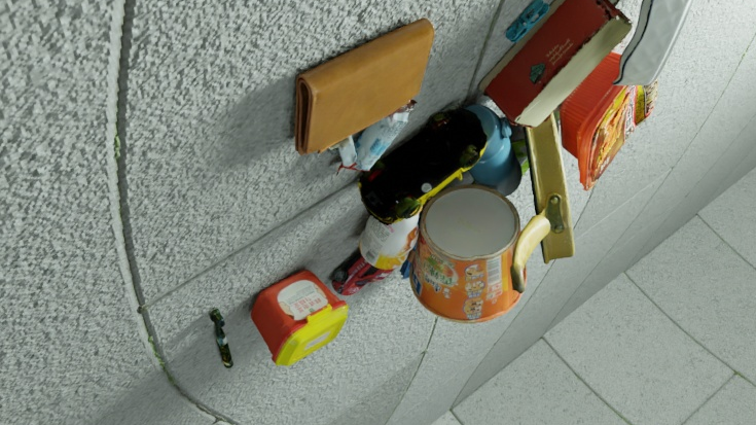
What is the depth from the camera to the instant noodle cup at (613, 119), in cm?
126.4
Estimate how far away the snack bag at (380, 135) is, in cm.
92.8
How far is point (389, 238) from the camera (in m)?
1.081
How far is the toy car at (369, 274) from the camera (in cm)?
119.8
